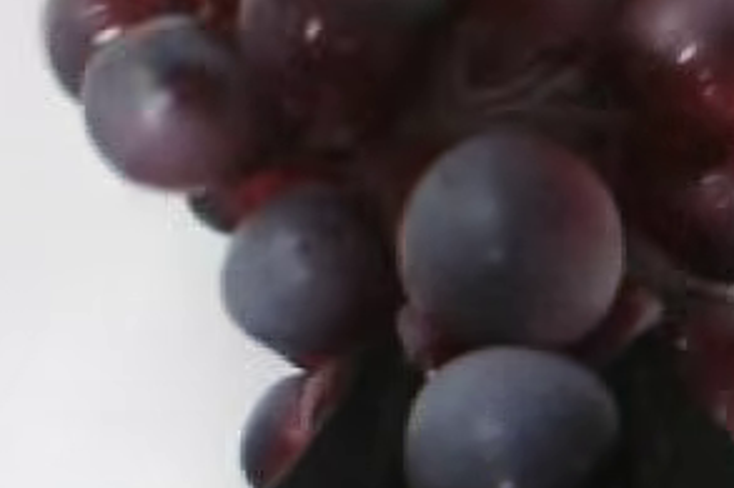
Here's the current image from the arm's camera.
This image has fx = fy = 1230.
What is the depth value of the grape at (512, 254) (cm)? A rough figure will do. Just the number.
10
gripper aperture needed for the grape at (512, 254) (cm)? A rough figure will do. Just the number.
2
